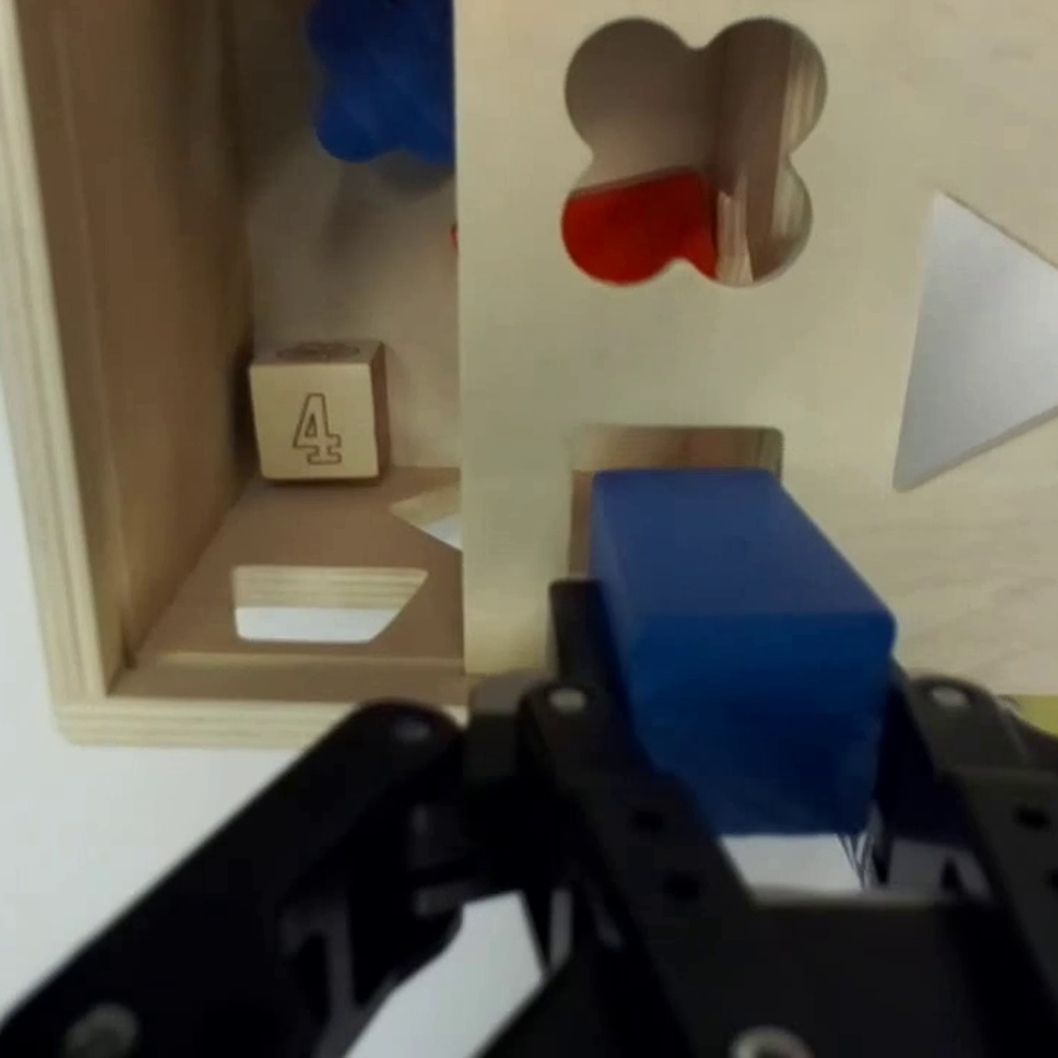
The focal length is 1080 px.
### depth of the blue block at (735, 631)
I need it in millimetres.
About 124 mm.

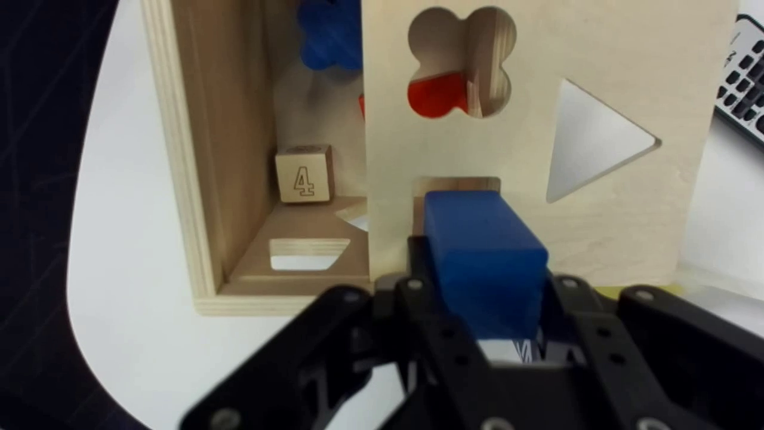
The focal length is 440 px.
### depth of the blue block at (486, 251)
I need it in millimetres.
About 124 mm.

